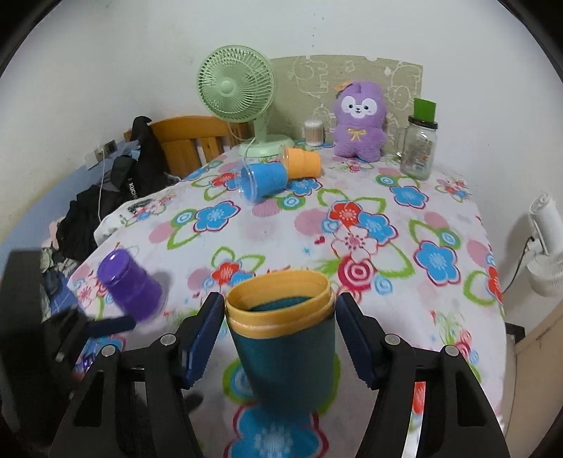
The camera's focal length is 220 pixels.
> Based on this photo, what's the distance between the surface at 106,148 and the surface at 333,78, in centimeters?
135.6 cm
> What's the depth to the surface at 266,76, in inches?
15.6 in
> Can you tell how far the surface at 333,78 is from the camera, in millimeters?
472 mm
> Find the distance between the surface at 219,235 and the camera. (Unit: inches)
13.2 in
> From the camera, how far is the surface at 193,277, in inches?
10.8 in
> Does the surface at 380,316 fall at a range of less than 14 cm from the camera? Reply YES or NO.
NO
